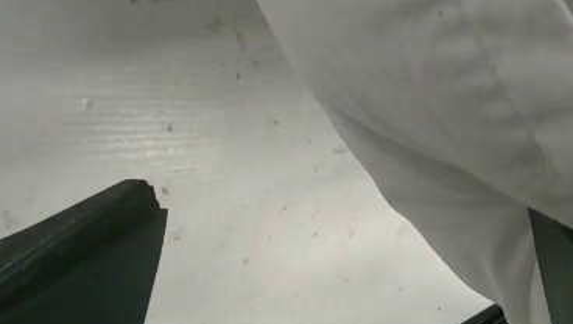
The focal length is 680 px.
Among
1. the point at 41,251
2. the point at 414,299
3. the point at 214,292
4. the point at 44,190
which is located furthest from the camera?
the point at 414,299

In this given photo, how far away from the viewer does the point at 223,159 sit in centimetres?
29.7

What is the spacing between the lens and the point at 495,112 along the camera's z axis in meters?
0.10

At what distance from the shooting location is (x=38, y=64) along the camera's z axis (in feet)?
0.74

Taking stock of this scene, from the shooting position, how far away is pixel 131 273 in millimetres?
137

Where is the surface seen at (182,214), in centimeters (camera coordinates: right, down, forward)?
(-4.2, 2.1, 28.7)

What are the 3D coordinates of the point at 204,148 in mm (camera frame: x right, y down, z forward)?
(-33, -6, 288)

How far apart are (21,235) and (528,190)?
3.17 inches

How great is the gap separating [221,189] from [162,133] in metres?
0.04

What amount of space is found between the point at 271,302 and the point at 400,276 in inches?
4.96

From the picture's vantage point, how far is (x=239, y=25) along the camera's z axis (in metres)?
0.28

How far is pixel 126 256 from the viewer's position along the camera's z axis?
0.439 ft

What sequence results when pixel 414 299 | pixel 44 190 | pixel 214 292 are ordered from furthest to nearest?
pixel 414 299 > pixel 214 292 > pixel 44 190

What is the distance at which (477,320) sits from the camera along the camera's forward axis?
1.816ft

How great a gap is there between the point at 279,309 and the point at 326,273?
3.7cm

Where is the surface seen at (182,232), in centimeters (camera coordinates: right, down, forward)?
(-4.2, 2.9, 29.0)

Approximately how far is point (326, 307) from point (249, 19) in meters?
0.18

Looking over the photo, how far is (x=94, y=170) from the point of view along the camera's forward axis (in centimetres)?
25.1

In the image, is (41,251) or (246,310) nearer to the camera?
(41,251)

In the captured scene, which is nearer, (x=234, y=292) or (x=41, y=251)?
(x=41, y=251)

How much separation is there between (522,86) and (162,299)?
0.746ft

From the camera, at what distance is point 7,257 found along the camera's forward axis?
10.3cm

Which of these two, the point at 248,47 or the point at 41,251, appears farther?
the point at 248,47
